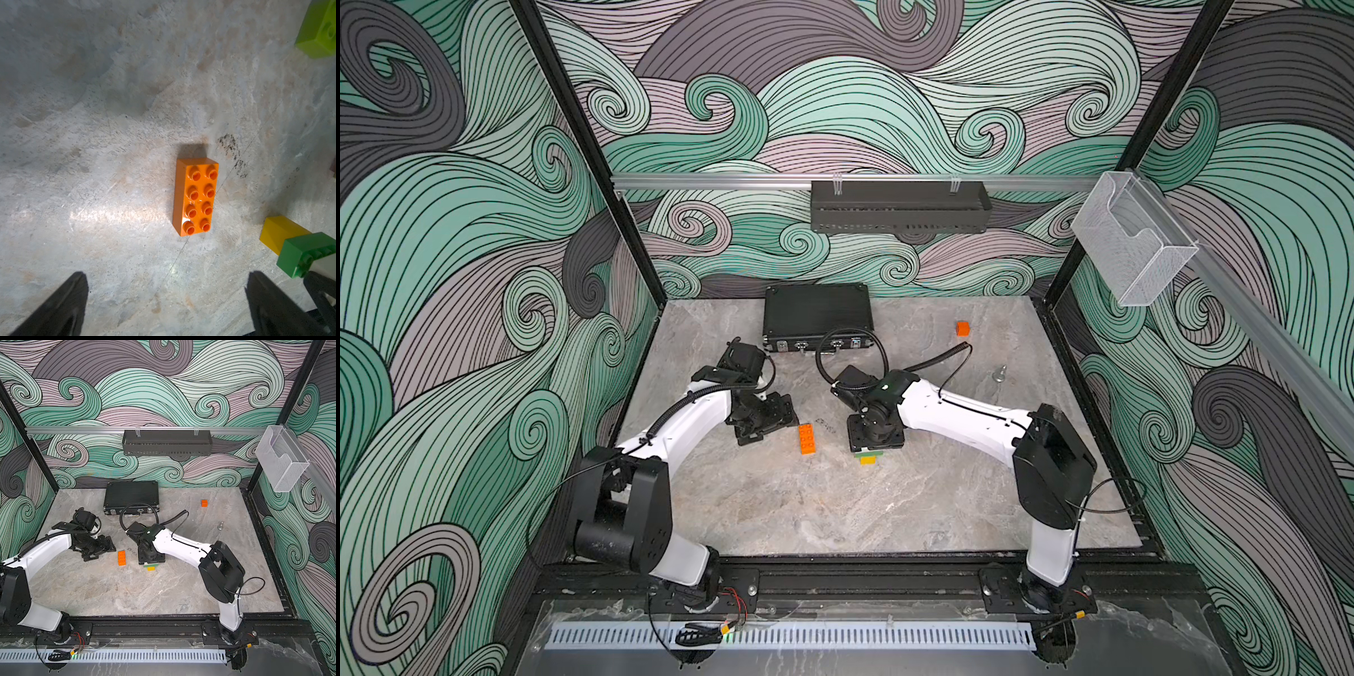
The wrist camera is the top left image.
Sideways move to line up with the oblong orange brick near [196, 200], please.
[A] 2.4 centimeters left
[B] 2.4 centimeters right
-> [B]
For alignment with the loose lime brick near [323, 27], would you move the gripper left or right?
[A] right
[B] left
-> [A]
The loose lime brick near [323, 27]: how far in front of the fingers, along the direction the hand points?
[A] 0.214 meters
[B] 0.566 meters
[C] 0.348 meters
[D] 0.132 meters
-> [D]
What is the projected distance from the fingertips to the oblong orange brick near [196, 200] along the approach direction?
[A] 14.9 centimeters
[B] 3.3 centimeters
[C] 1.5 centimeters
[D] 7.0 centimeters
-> [D]
